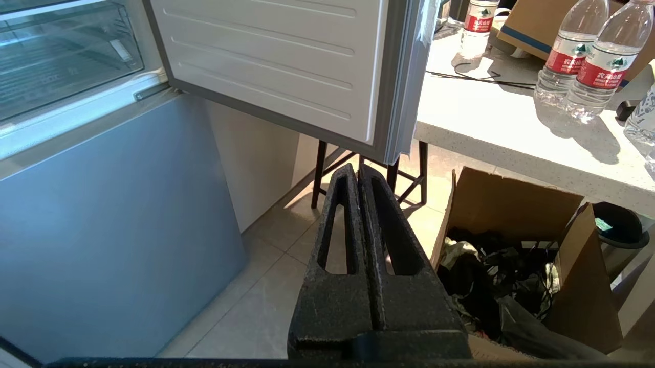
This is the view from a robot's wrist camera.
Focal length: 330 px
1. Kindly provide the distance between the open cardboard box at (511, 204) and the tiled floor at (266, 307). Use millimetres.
Measured in 3D, the distance from the open cardboard box at (511, 204) to the tiled floor at (266, 307) is 947 mm.
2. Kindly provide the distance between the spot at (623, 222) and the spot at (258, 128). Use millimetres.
Measured in 3D, the distance from the spot at (623, 222) to the spot at (258, 128) is 1296 mm.
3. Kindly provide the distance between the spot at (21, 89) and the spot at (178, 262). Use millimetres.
Measured in 3D, the distance from the spot at (21, 89) to the spot at (178, 262) is 575 mm.
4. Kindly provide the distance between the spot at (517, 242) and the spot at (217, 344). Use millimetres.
Measured in 3D, the distance from the spot at (517, 242) to the spot at (217, 344) is 1120 mm.
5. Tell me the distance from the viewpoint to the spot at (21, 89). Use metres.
The spot at (21, 89) appears at a camera distance of 0.623 m.
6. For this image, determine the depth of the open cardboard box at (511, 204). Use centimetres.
The camera is separated from the open cardboard box at (511, 204) by 115.0 cm.
